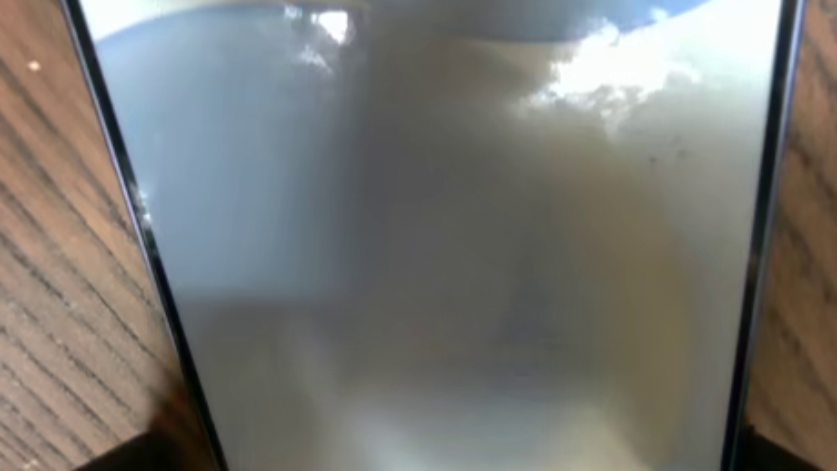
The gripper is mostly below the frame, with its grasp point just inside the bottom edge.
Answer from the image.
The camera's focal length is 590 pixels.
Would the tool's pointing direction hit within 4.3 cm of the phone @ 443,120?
No
